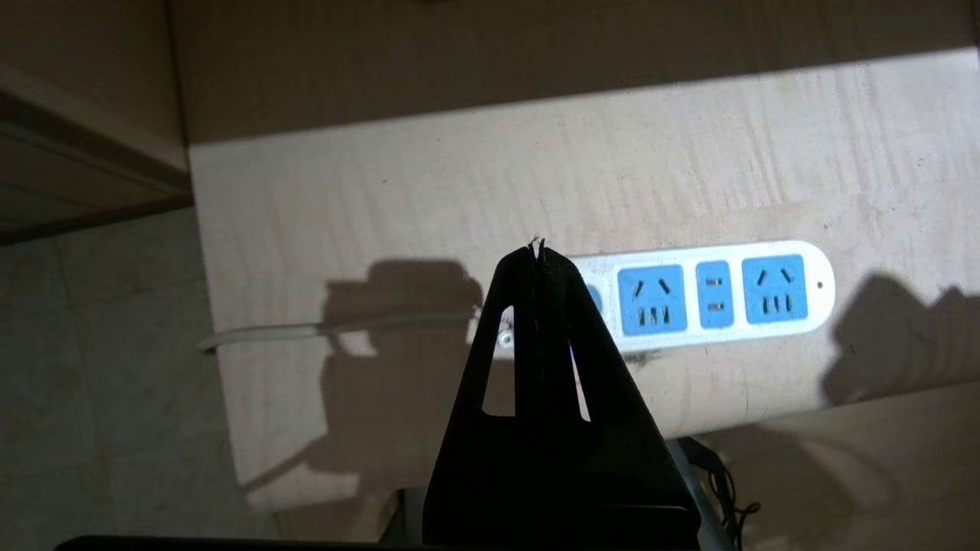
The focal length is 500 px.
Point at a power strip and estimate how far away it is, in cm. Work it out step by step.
Position in the image: (682, 297)
Endpoints: (701, 248), (708, 343)
Size in pixels = √((708 - 701)² + (343 - 248)²) = 95 px
True size ≈ 5.7 cm
Distance from the camera = focal length × true size / size in pixels = 500 × 5.7 / 95 = 30.0 cm
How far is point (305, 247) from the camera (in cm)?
28.6
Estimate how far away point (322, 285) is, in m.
0.286
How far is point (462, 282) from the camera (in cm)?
29.3
